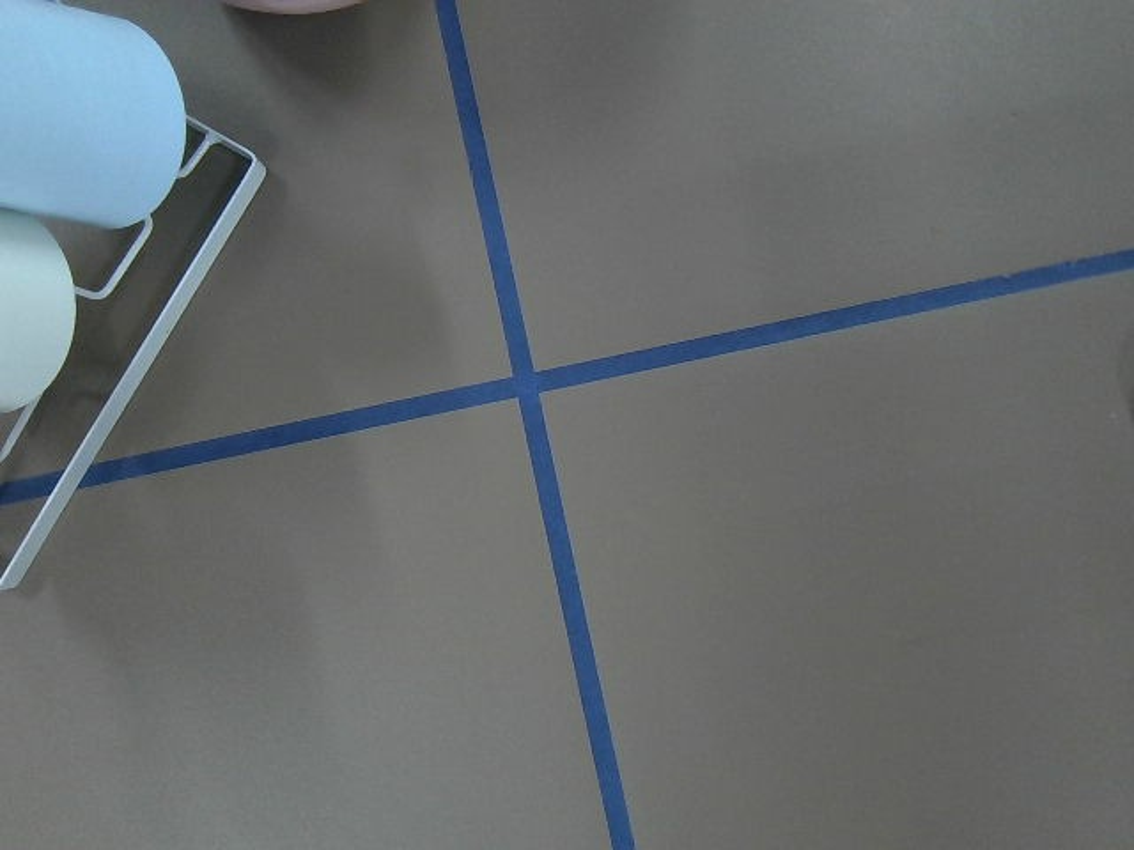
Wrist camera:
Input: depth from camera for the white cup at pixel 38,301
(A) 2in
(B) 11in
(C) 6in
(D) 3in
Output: B
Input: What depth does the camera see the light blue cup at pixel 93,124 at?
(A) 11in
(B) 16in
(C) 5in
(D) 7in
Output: A
